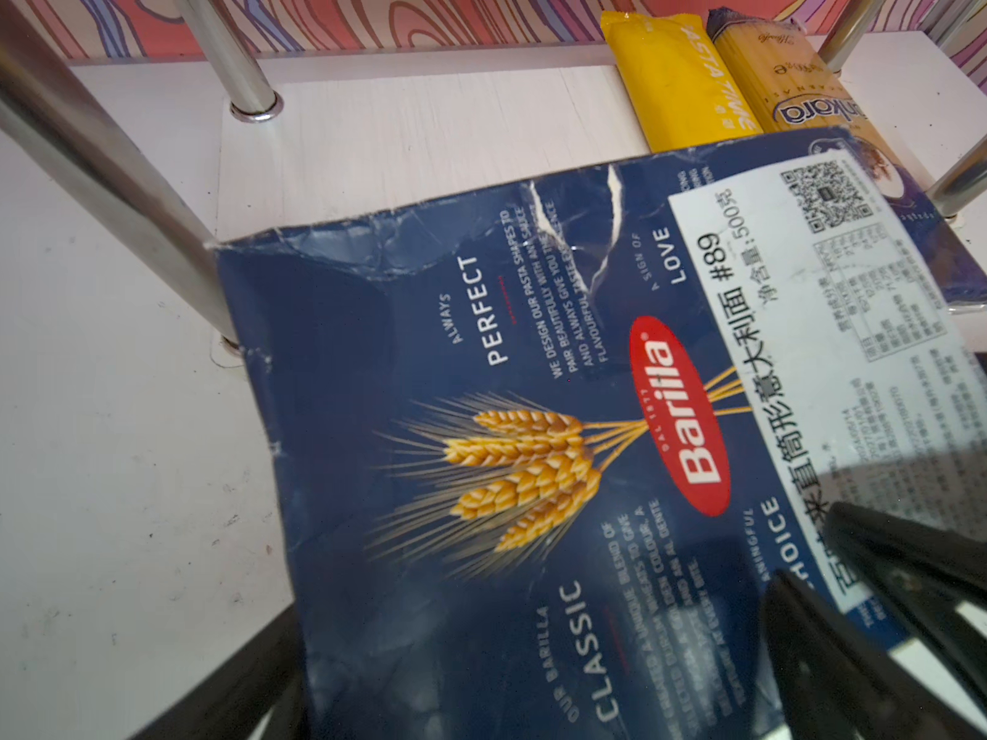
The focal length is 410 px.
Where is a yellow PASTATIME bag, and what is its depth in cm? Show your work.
Location: (692, 109)
Opposite edges: (628, 94), (719, 57)
Apparent size = sqrt((719 - 628)^2 + (94 - 57)^2) = 98 px
Physical size: about 7.2 cm
Depth = focal length * physical size / apparent size = 410 * 7.2 / 98 = 30.1 cm
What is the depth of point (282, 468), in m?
0.088
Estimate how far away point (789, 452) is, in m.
0.114
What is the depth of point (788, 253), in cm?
12.7
